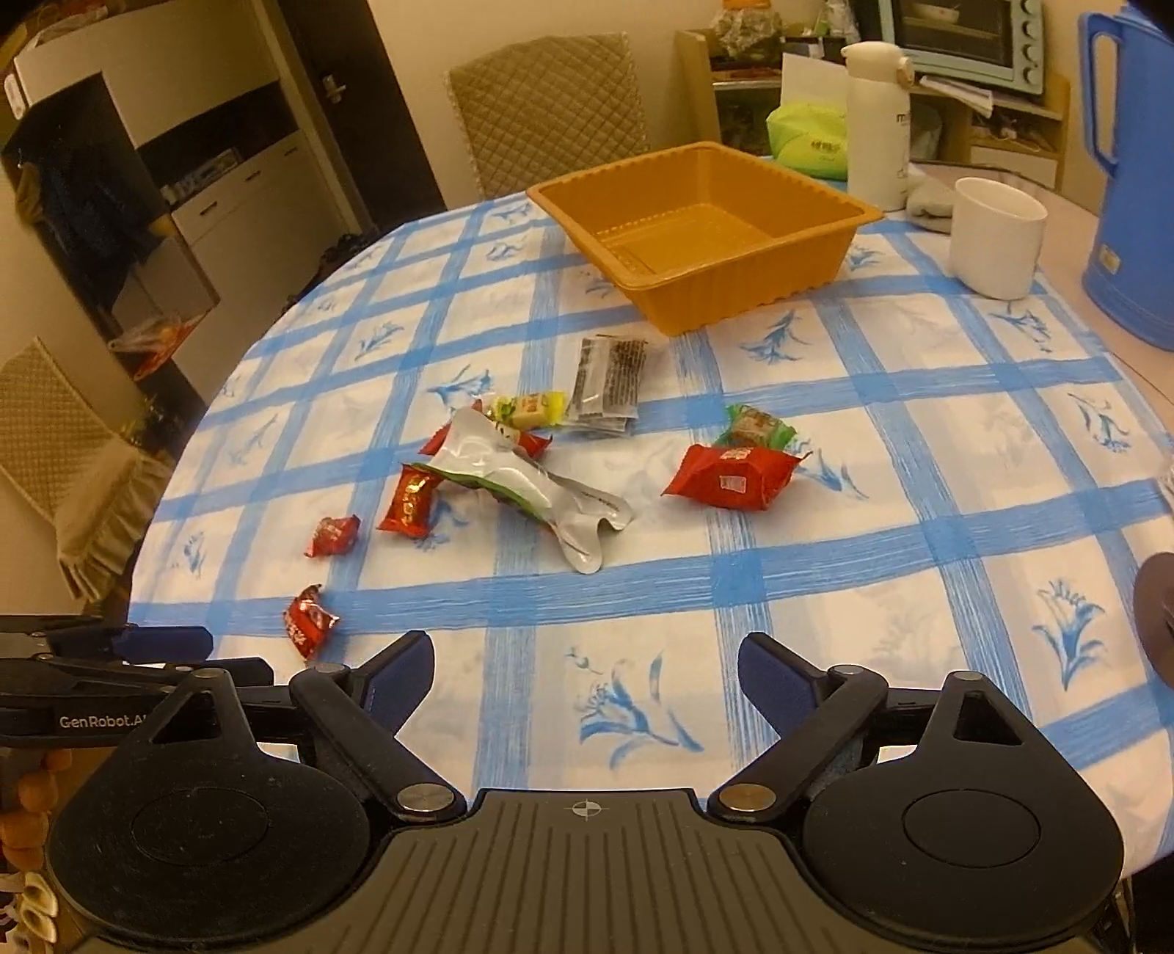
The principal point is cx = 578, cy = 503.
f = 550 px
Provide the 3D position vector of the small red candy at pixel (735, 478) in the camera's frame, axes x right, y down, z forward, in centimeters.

(7.4, -1.4, 26.5)

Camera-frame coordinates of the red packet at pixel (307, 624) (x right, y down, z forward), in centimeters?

(-15.8, 6.6, 27.8)

